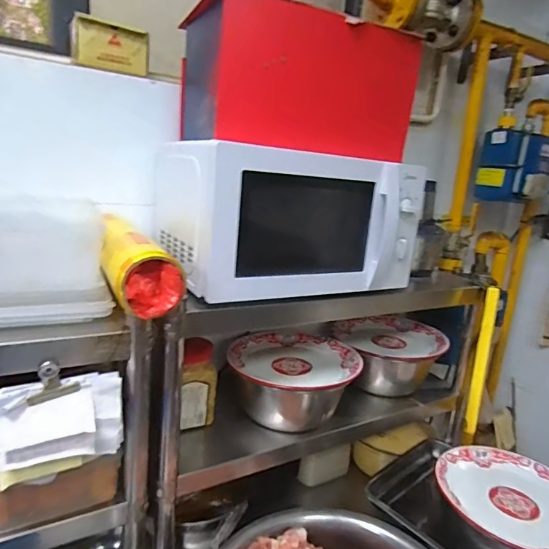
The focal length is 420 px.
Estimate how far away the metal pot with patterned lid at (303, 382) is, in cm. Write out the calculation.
Endpoints: (226, 360), (363, 360)
True span ≈ 30.4 cm
Span in pixels = 363 - 226 = 137 px
Depth = focal length · true span / span in pixels = 420 · 30.4 / 137 = 93.2 cm
